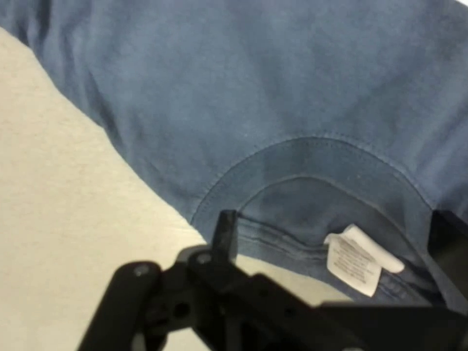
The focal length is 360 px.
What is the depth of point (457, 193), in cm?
15.6
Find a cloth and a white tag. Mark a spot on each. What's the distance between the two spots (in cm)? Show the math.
Cloth: pixel (361, 111), depth: about 16.0 cm
White tag: pixel (359, 257), depth: about 17.4 cm
Offset in the image plane: about 6.9 cm
Depth offset = 17.4 - 16.0 = 1.4 cm
Total distance = sqrt(offset in the image plane^2 + depth offset^2) = sqrt(6.9^2 + 1.4^2) = 7.0 cm
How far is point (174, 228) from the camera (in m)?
0.216
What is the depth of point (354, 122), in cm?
16.2
